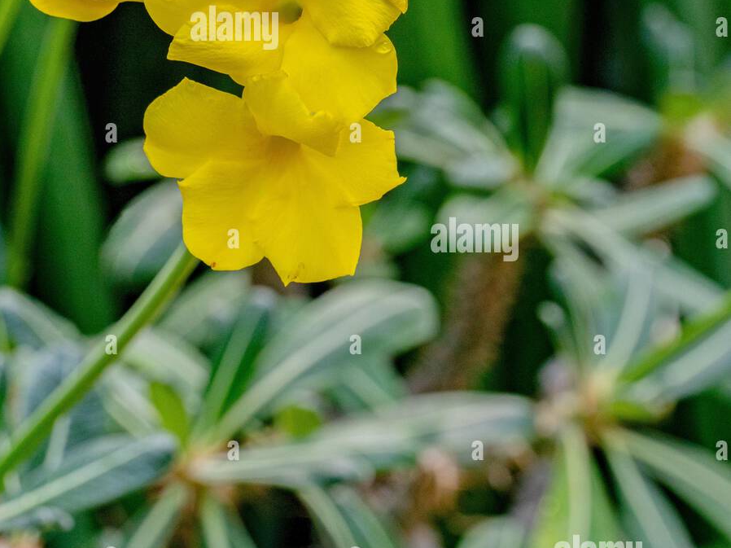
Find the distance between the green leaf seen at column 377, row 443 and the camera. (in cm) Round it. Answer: 25 cm.
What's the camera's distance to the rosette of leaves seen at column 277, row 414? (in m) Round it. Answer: 0.27 m.
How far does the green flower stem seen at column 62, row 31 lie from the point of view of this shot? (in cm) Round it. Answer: 28 cm.
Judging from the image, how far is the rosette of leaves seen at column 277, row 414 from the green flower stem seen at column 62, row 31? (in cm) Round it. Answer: 8 cm.
